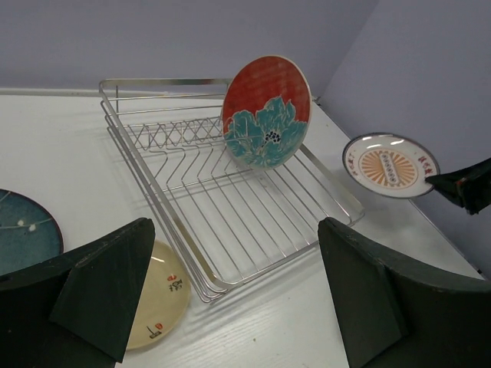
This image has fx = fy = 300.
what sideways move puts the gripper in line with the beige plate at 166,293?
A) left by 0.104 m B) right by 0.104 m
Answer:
A) left by 0.104 m
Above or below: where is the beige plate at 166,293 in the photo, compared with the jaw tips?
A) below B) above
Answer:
A) below
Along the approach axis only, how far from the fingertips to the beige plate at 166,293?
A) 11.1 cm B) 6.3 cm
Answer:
B) 6.3 cm
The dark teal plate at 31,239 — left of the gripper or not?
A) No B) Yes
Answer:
B) Yes
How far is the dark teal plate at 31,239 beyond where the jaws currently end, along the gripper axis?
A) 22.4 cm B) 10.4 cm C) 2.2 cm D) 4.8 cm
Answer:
B) 10.4 cm
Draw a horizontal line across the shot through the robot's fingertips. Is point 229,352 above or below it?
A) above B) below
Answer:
B) below
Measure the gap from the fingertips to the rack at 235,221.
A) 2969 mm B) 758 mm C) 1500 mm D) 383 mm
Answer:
D) 383 mm
